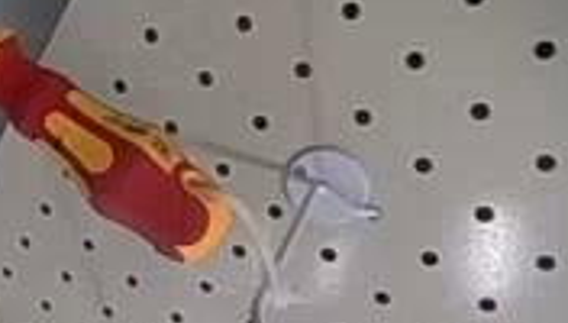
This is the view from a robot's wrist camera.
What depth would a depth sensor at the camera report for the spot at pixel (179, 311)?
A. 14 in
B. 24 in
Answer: A
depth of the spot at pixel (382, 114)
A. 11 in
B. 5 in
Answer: A
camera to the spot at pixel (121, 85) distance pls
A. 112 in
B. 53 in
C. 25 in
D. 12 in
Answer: D
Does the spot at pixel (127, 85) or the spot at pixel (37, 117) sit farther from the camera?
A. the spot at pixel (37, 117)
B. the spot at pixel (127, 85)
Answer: B
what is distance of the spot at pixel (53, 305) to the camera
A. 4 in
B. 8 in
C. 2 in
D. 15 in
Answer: D
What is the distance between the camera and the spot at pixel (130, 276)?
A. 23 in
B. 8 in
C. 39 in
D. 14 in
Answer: D
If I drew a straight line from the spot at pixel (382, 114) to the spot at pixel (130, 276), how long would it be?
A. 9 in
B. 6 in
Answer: B
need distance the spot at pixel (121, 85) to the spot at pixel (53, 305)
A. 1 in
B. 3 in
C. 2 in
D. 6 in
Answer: D
